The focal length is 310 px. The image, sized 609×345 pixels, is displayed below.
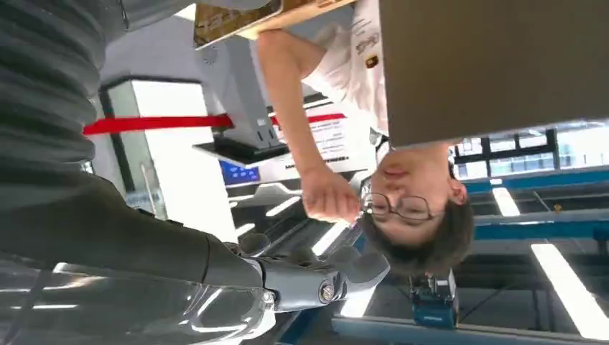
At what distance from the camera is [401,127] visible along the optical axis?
10.32 inches

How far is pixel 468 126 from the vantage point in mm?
236

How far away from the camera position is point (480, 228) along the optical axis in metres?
4.115

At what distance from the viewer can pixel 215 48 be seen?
4.636ft
